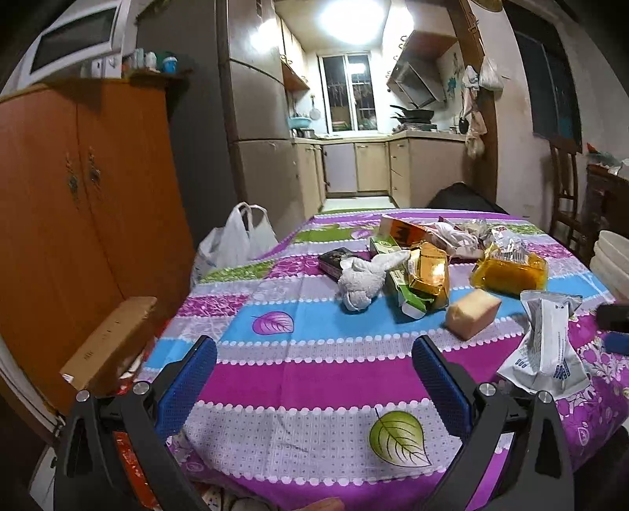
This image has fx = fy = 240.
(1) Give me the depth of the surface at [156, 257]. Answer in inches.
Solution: 28.2
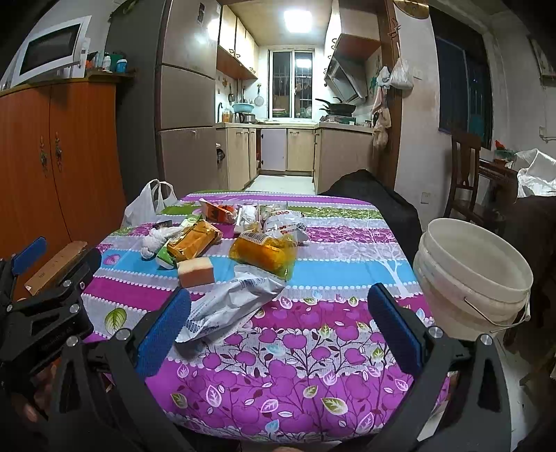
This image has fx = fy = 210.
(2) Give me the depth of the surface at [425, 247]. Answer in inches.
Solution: 11.3
